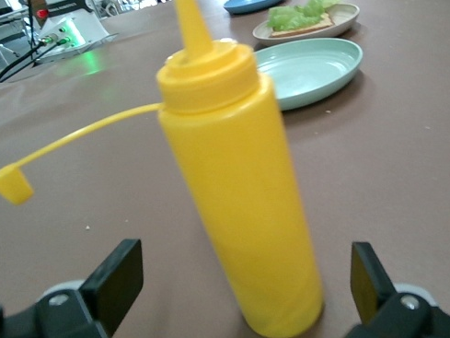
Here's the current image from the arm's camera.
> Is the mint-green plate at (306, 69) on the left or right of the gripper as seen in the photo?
right
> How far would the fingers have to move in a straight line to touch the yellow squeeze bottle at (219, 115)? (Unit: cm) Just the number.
7.4
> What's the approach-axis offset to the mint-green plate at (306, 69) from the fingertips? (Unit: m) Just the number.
0.339
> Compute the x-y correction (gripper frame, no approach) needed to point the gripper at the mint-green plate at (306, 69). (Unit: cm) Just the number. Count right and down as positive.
[6.0, -9.0]
